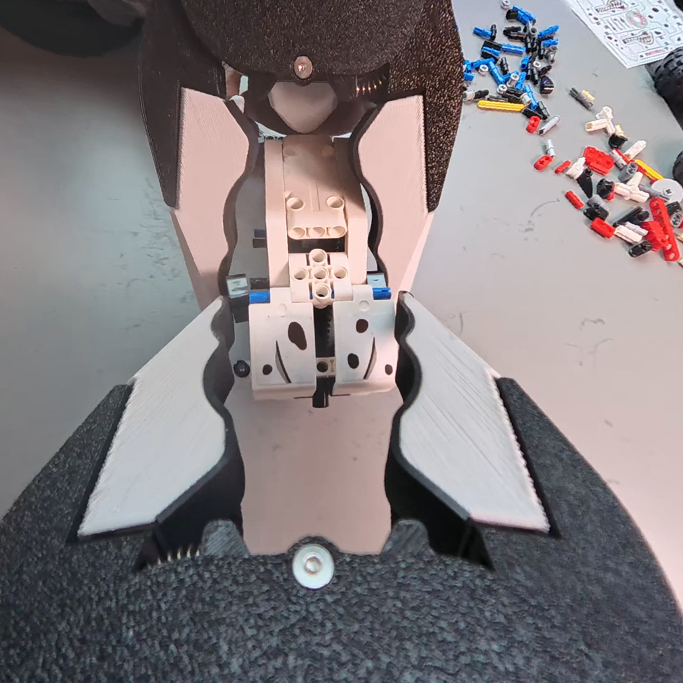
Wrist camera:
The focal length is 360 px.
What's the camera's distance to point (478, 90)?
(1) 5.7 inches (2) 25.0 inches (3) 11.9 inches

(3) 11.9 inches

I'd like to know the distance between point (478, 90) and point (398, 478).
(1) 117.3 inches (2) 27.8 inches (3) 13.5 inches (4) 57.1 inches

(3) 13.5 inches

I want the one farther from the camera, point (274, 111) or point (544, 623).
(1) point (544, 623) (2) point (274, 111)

(2) point (274, 111)

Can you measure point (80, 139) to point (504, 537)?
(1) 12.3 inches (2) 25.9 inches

(1) 12.3 inches

